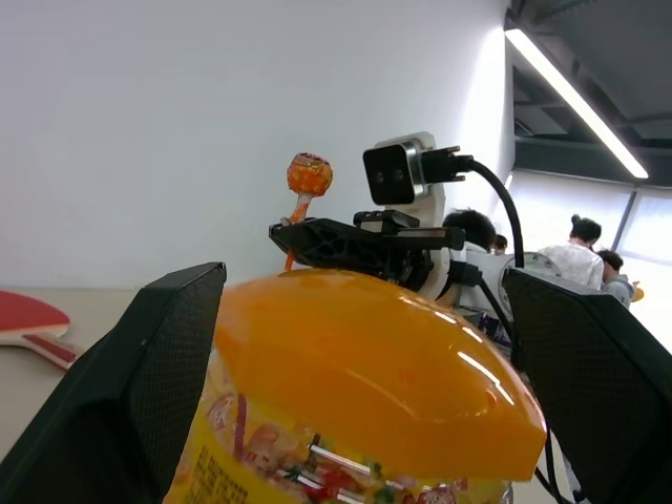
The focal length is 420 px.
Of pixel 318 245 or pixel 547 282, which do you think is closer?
pixel 547 282

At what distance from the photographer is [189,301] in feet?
0.262

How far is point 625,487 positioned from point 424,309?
8.8cm

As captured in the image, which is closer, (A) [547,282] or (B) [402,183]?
(A) [547,282]

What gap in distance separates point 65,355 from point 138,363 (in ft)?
1.484

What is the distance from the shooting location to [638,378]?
0.061 m

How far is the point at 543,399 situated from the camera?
8.4 centimetres

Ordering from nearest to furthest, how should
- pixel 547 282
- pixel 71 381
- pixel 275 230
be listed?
1. pixel 71 381
2. pixel 547 282
3. pixel 275 230

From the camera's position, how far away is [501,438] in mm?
123

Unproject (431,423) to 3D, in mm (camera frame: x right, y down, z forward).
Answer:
(28, 50, 121)

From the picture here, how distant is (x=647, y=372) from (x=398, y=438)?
2.93 inches

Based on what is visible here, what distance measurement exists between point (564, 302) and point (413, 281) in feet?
0.582

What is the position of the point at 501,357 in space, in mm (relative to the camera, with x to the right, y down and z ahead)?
(58, 37, 144)

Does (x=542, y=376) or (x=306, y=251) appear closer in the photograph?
(x=542, y=376)

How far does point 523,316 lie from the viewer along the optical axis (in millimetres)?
95

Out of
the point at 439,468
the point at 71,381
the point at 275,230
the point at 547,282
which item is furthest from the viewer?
the point at 275,230

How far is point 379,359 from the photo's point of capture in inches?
5.05

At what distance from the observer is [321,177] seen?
0.211 meters

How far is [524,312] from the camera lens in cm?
9.5

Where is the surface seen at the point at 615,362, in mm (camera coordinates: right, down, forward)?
(45, 17, 65)

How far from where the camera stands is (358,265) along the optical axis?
0.799 ft
